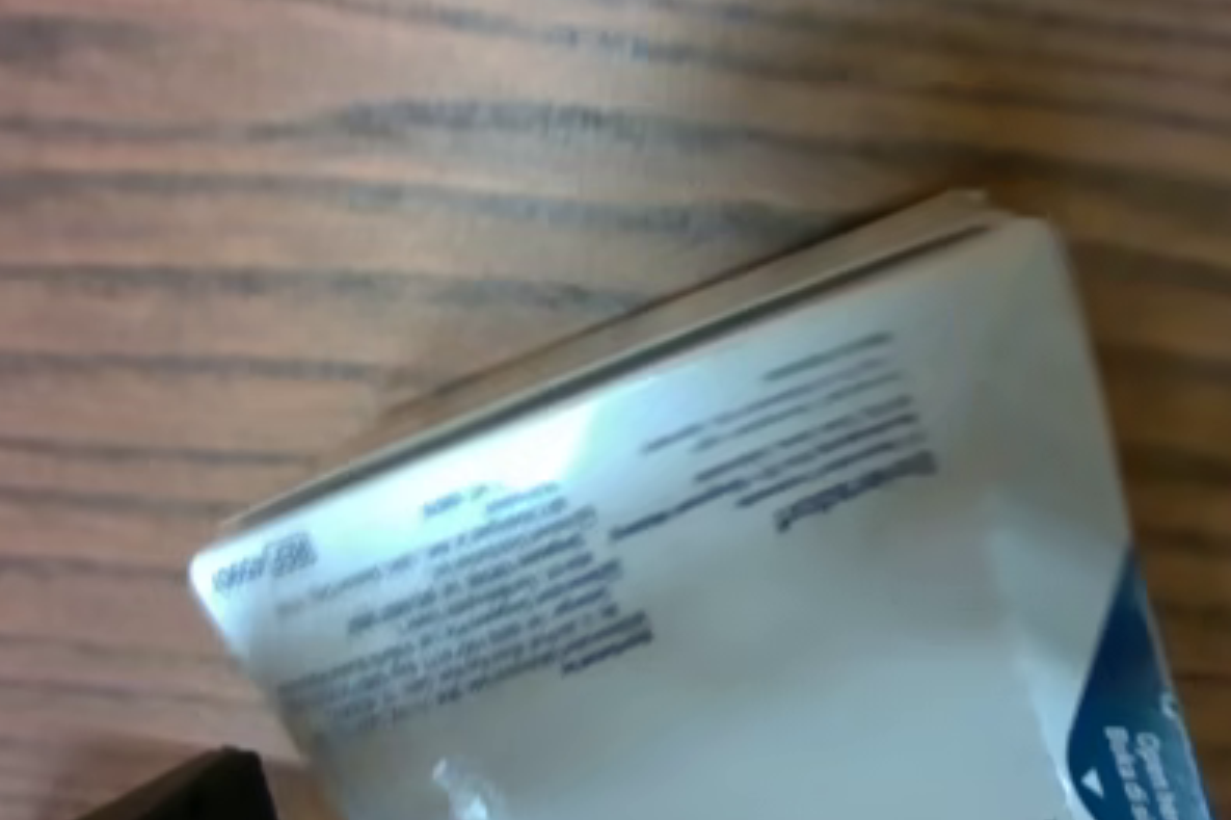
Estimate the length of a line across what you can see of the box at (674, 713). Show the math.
Real size ~ 7.1 cm
Edge pixels: (342, 802), (1143, 588)
Size in the image = sqrt((1143 - 342)**2 + (802 - 588)**2) = 829 px
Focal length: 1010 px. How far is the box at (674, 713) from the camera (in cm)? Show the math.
Distance from the camera = focal length * real size / size in the image = 1010 * 7.1 / 829 = 8.7 cm
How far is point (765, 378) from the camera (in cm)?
7.8
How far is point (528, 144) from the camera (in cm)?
11.3
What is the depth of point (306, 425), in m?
0.126
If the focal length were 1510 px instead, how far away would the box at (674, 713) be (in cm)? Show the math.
Distance from the camera = focal length * real size / size in the image = 1510 * 7.1 / 829 = 12.9 cm
